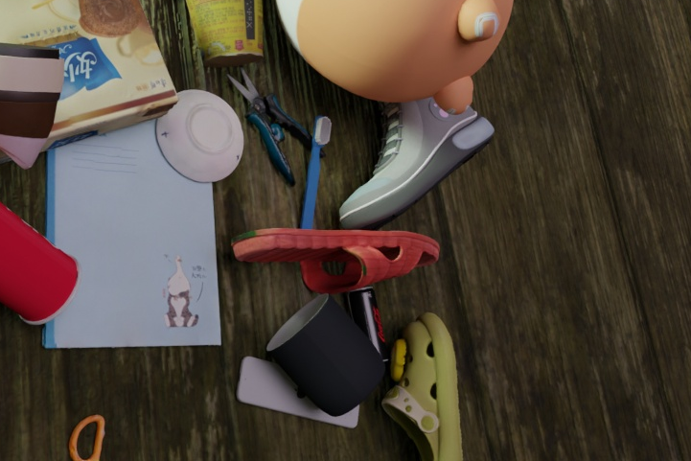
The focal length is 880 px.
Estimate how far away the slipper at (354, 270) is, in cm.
92.9
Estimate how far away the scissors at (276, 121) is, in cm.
99.8
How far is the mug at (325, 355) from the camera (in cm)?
90.4
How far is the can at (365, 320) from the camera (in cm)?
96.6
